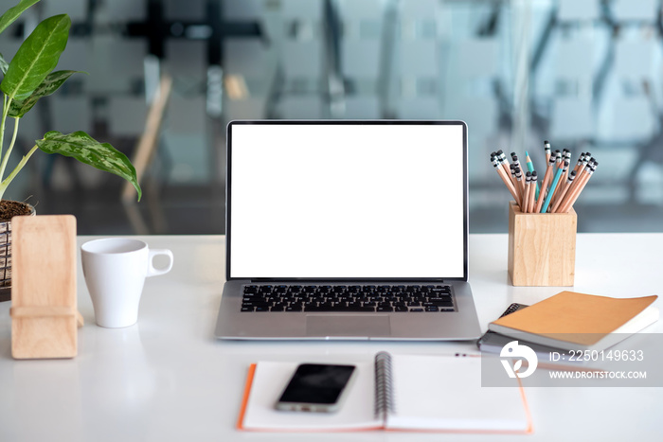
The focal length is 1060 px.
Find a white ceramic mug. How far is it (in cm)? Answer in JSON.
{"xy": [118, 277], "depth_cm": 126.6}
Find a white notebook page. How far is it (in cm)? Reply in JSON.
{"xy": [451, 397], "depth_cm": 111.6}
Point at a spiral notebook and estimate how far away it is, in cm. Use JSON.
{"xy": [393, 397], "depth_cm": 110.7}
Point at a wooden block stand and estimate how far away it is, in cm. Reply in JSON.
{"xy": [44, 287], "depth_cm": 121.9}
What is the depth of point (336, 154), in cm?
143.9
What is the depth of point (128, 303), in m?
1.29
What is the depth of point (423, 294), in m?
1.35
